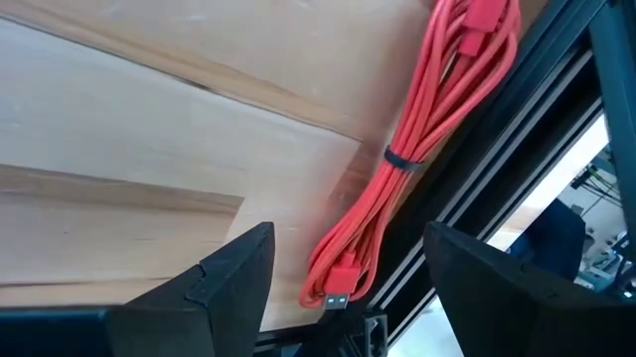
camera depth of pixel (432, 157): 155 mm
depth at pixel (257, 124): 102 mm
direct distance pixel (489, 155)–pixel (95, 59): 147 mm
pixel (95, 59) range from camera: 74 mm
